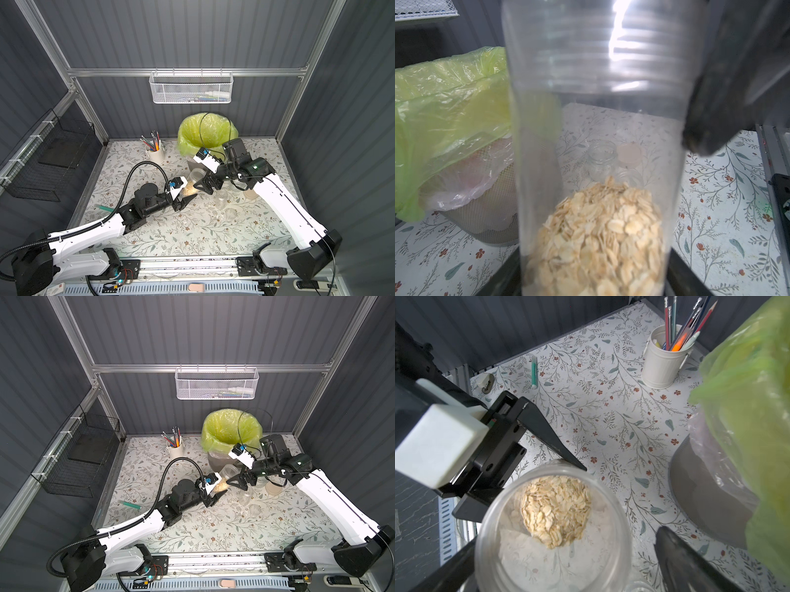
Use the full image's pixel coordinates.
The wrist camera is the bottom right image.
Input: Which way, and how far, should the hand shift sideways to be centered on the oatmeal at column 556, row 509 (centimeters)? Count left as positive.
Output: 1.8
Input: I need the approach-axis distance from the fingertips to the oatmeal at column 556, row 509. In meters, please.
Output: 0.029
